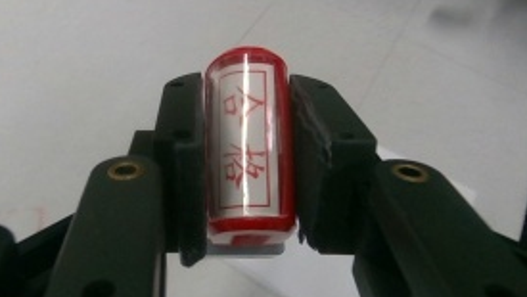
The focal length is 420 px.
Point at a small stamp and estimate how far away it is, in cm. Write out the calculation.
Position in the image: (250, 150)
Opposite edges: (246, 46), (252, 244)
Size in pixels = √((252 − 246)² + (244 − 46)²) = 198 px
True size ≈ 5.1 cm
Distance from the camera = focal length × true size / size in pixels = 420 × 5.1 / 198 = 10.8 cm
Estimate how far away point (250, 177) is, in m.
0.100
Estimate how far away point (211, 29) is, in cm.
29.5
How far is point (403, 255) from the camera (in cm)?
6.6
